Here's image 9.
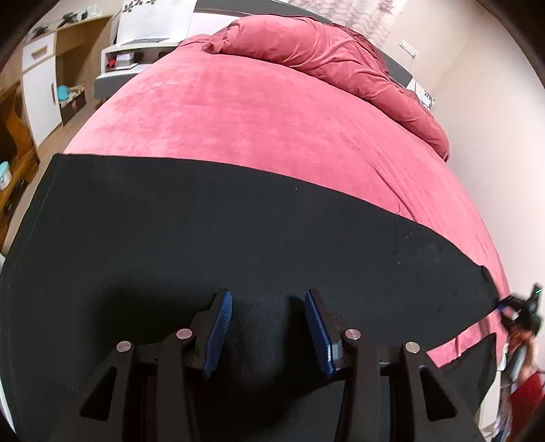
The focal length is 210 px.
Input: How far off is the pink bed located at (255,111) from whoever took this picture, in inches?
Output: Maybe 11.7 inches.
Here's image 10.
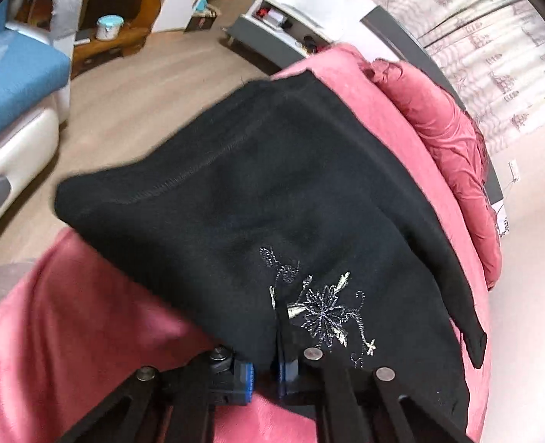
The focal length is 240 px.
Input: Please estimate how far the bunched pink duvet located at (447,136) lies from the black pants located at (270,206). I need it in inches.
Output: It comes to 42.7 inches.
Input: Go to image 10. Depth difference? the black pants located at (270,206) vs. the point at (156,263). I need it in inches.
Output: Depth difference is 2.6 inches.
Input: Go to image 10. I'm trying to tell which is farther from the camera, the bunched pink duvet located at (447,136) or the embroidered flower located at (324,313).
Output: The bunched pink duvet is deeper.
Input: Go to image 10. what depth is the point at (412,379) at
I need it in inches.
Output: About 6.7 inches from the camera.
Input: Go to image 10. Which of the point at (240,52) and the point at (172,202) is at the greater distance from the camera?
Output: That's the point at (240,52).
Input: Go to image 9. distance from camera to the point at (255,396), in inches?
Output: Maybe 3.8 inches.
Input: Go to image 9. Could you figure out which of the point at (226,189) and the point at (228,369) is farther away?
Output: The point at (226,189) is farther.
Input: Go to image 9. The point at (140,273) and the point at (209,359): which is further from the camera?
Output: The more distant is the point at (140,273).
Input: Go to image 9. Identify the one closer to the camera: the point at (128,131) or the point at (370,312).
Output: It looks like the point at (370,312) is nearer.
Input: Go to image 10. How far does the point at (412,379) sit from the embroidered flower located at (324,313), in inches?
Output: Just about 5.9 inches.
